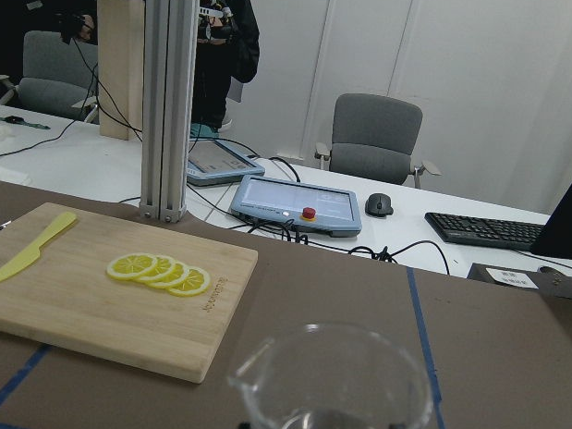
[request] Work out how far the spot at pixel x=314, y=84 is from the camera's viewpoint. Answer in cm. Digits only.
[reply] 241.5
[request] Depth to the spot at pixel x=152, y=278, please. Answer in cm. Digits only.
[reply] 50.5
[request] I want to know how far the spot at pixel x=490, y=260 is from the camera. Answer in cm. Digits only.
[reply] 97.6
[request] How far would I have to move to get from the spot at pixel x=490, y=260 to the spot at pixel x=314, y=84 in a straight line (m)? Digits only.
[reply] 1.695
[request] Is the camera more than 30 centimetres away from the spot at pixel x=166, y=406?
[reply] Yep
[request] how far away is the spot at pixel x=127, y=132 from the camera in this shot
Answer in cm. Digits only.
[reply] 130.3
